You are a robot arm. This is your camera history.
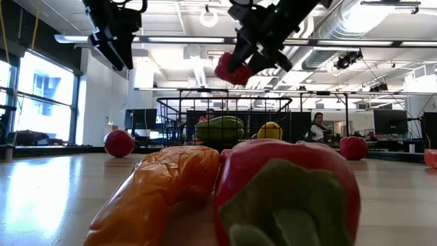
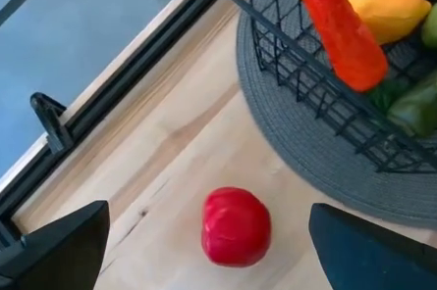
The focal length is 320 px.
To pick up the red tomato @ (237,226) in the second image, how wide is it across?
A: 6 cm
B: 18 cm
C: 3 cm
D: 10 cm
A
